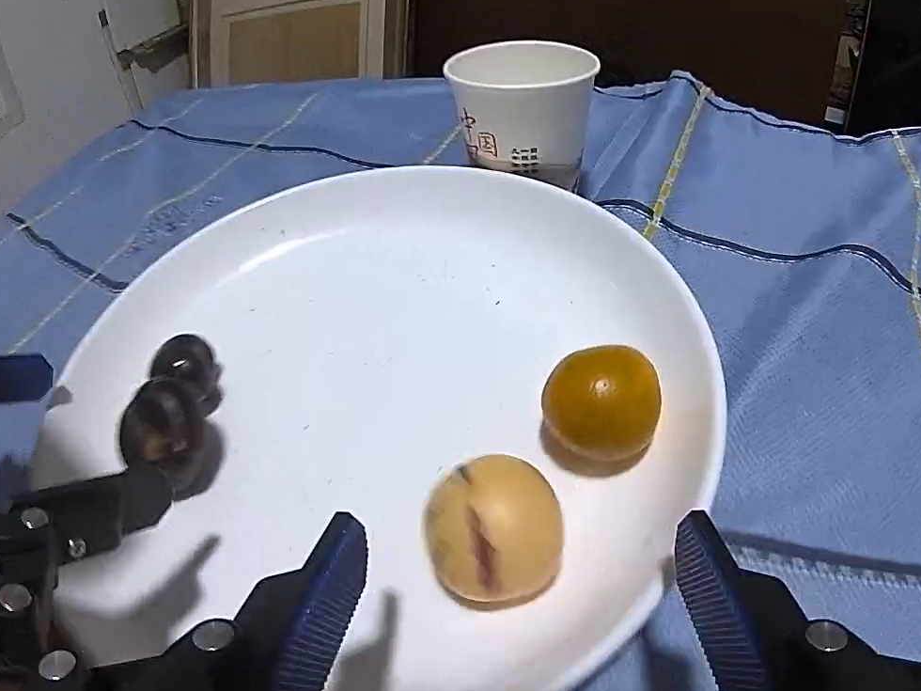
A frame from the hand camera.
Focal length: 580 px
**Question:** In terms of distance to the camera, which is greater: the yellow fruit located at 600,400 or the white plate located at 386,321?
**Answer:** the white plate

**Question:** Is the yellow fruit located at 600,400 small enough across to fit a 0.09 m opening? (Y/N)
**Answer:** Y

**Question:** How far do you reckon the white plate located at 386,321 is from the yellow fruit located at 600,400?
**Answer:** 11.1 cm

